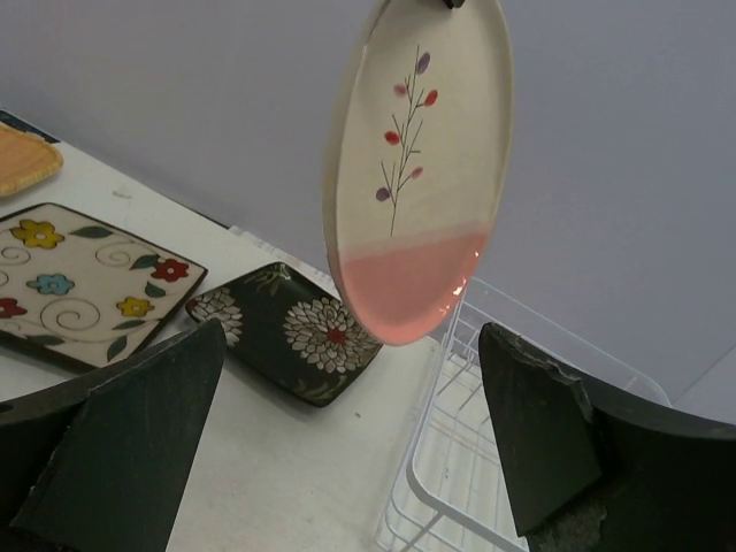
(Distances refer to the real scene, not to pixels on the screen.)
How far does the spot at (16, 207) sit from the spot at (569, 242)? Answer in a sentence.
The distance is about 27.9 in.
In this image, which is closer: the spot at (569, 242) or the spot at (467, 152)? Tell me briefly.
Closer: the spot at (467, 152)
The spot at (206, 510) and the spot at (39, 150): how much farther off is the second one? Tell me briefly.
Around 10.6 in, I think.
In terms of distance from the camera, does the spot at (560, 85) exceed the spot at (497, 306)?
no
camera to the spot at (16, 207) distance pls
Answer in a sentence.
I'd say 21.0 in.
